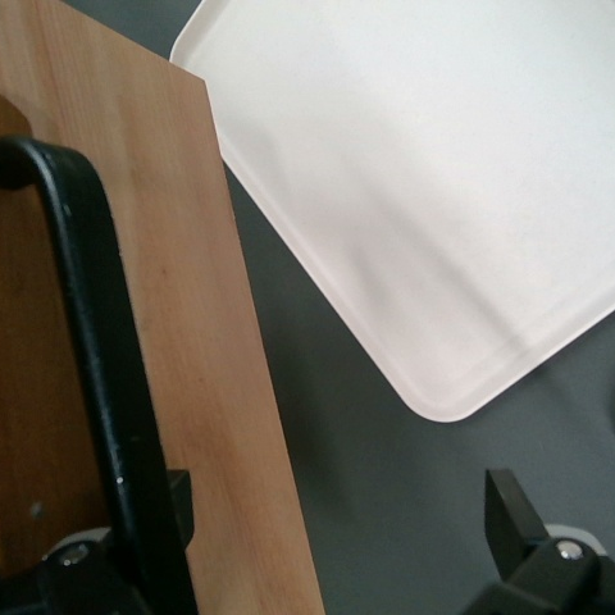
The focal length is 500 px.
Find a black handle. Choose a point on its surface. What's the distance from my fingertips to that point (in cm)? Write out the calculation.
Where the fingertips would meet: pixel (335, 477), depth ≈ 15.5 cm
Black handle: pixel (147, 551), depth ≈ 11.0 cm
Ahead = object depth - fingertip depth = 11.0 - 15.5 = -4.5 cm
Right of the fingertips ≈ -3.9 cm
Down from the fingertips ≈ 0.1 cm
Distance = sqrt(ahead^2 + right^2 + down^2) = sqrt((-4.5)^2 + (-3.9)^2 + 0.1^2) = 6.0 cm
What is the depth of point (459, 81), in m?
0.330
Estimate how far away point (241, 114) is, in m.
0.399
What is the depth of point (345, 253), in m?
0.373
